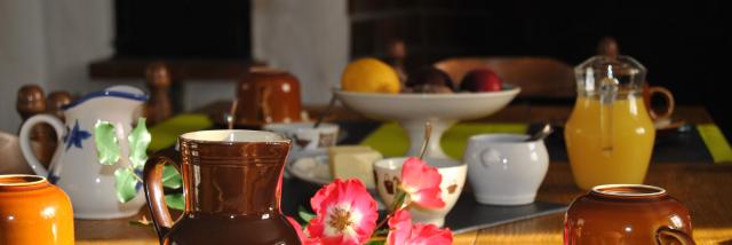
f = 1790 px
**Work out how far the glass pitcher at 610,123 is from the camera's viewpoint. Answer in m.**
The camera is 2.773 m from the glass pitcher at 610,123.

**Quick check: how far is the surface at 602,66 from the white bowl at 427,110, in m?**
Looks like 0.328 m.

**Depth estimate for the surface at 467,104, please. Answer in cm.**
The surface at 467,104 sits about 294.5 cm away.

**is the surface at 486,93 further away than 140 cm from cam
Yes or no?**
yes

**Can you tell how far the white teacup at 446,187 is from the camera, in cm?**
Roughly 251.0 cm.

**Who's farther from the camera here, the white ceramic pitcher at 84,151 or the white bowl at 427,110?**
The white bowl is further away.

